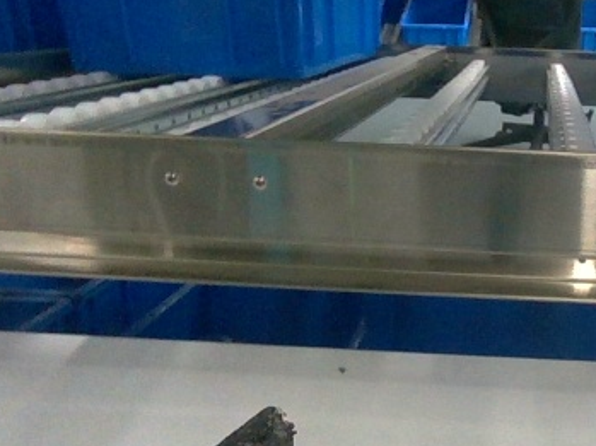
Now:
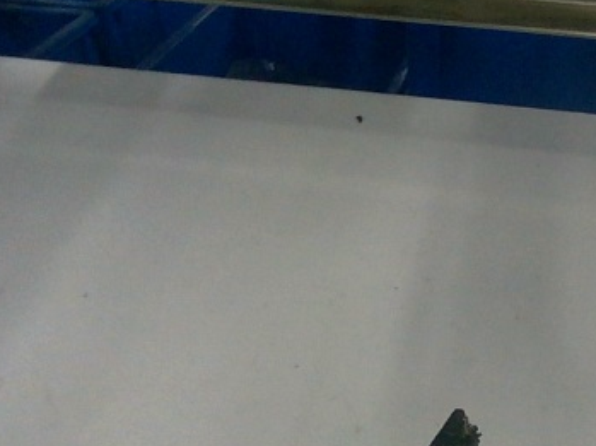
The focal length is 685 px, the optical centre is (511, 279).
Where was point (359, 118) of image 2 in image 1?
[341, 369]
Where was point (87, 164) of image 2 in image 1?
[111, 415]
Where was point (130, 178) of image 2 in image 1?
[149, 424]
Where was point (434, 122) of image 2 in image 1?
[402, 369]
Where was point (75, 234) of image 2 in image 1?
out of view
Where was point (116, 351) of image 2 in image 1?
out of view
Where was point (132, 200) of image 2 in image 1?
[150, 442]
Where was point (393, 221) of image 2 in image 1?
out of view
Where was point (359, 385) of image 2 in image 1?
out of view
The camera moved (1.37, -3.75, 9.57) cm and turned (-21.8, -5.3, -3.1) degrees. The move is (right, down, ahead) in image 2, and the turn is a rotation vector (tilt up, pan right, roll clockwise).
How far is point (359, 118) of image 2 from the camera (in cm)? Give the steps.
Same point in image 1: (341, 369)
Lens distortion: small
With the camera's turn undone = (341, 369) rotated by (21.8, 5.3, 3.1) degrees = (407, 97)
Parallax in x = 407 - 359 = 48 px
Pixels from centre = 407 - 511 = -104 px
Depth = (focal length · move right - pixels from centre · move ahead) / parallax = (685 · 1.37 - (-104) · 9.57) / 48 = (938.45 - (-995.28)) / 48 = 1933.73 / 48 = 40.3 cm
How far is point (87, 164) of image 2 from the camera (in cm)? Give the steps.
Same point in image 1: (111, 415)
Lens distortion: small
With the camera's turn undone = (111, 415) rotated by (21.8, 5.3, 3.1) degrees = (192, 132)
Parallax in x = 192 - 87 = 105 px
Pixels from centre = 192 - 511 = -319 px
Depth = (focal length · move right - pixels from centre · move ahead) / parallax = (685 · 1.37 - (-319) · 9.57) / 105 = (938.45 - (-3052.83)) / 105 = 3991.28 / 105 = 38.0 cm
